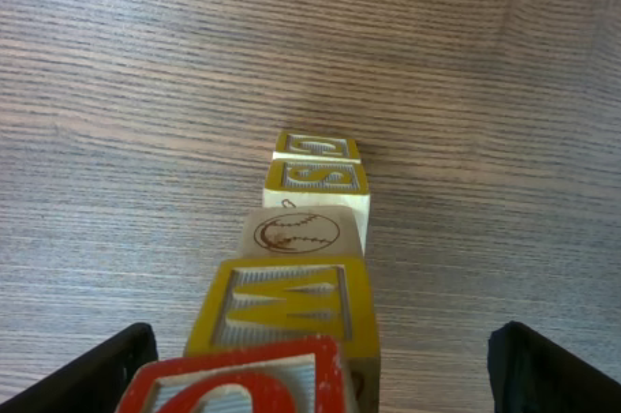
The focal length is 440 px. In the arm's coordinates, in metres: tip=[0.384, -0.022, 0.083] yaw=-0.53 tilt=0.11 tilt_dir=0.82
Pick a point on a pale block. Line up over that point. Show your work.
Pale block: pixel (307, 183)
Where the gripper would land: (323, 191)
Offset right in the image: about -0.006 m
Offset up in the image: about 0.022 m
Image right, in the arm's axes = (cos(yaw), sin(yaw)) = (cos(-0.53), sin(-0.53)) = (0.863, -0.506)
Image up, in the arm's axes = (-sin(yaw), cos(yaw)) = (0.506, 0.863)
Move = offset right * image right + offset up * image up = -0.006 * (0.863, -0.506) + 0.022 * (0.506, 0.863) = (0.006, 0.022) m
Target = tip + move = (0.384, -0.022) + (0.006, 0.022) = (0.390, 0.000) m
Length of the move = sqrt(0.006^2 + 0.022^2) = 0.023 m
Lined up to begin with (within 0.02 m)? 0.023 >= 0.02, so no
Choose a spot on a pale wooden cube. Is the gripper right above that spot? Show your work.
Pale wooden cube: pixel (300, 146)
Where the gripper would land: (323, 191)
Offset right in the image: about -0.008 m
Offset up in the image: about 0.024 m
Image right, in the arm's axes = (cos(yaw), sin(yaw)) = (cos(-0.53), sin(-0.53)) = (0.863, -0.506)
Image up, in the arm's axes = (-sin(yaw), cos(yaw)) = (0.506, 0.863)
Move = offset right * image right + offset up * image up = -0.008 * (0.863, -0.506) + 0.024 * (0.506, 0.863) = (0.005, 0.025) m
Target = tip + move = (0.384, -0.022) + (0.005, 0.025) = (0.389, 0.003) m
Length of the move = sqrt(0.005^2 + 0.025^2) = 0.025 m
Lined up (within 0.02 m)? 0.025 >= 0.02, so no
